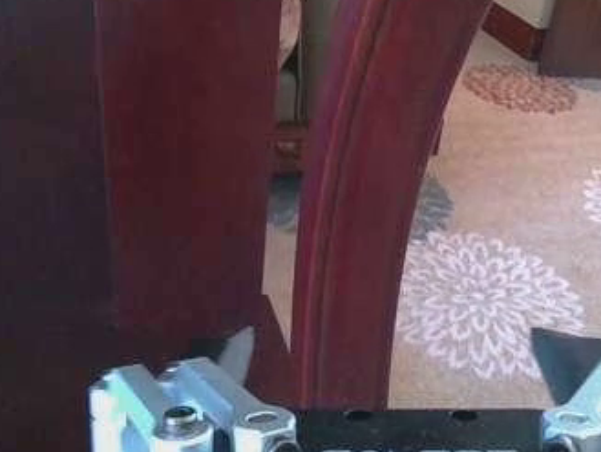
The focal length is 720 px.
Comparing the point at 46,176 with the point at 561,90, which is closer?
the point at 46,176

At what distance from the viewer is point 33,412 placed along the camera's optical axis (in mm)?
774

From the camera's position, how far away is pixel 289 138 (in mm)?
1173

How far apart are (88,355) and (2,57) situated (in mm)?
348

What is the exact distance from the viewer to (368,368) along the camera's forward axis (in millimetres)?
507

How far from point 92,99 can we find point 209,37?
0.432ft

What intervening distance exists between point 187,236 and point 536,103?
1197mm

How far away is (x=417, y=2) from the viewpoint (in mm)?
332

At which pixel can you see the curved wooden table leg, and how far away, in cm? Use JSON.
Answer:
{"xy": [386, 141], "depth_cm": 40.4}

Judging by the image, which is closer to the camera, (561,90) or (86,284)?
(86,284)

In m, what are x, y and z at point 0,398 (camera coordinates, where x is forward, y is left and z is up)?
(0.786, 0.312, -0.179)

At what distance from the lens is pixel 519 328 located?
104.6cm

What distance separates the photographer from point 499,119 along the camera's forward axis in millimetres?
1642

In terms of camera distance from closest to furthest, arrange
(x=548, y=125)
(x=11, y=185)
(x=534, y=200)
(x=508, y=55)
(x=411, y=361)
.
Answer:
(x=11, y=185), (x=411, y=361), (x=534, y=200), (x=548, y=125), (x=508, y=55)

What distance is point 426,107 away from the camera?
39.5 centimetres

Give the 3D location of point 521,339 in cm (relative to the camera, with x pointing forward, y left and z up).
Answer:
(102.2, -32.0, -16.3)

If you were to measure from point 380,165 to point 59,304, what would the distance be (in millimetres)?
552

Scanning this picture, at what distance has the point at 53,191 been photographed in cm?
77.0
